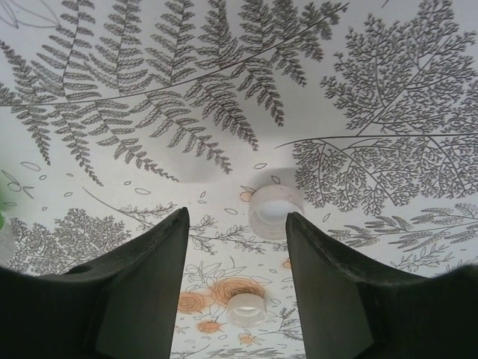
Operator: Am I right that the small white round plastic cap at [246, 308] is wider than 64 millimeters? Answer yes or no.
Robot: No.
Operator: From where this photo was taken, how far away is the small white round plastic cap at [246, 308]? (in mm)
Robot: 218 millimeters.
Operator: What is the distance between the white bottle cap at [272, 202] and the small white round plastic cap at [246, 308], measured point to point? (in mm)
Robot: 105 millimeters.
